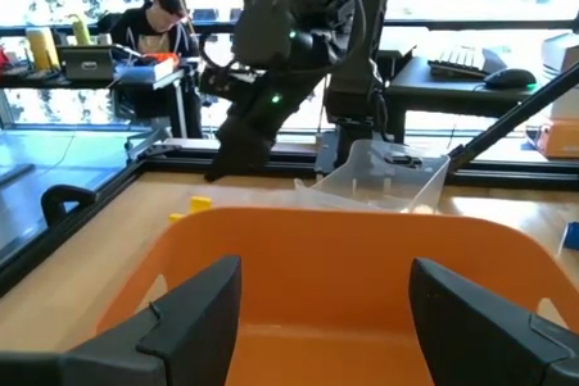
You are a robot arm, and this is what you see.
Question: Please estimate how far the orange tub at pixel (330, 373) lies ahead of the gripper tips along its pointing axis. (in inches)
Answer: 7.0

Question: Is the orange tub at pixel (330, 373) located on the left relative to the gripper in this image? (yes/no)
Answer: No.

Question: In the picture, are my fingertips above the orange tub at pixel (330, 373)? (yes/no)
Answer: Yes.

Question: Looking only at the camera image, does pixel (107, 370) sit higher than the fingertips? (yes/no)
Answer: No.

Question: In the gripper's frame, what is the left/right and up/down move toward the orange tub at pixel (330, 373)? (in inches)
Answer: 1.1 to the right, 7.6 down

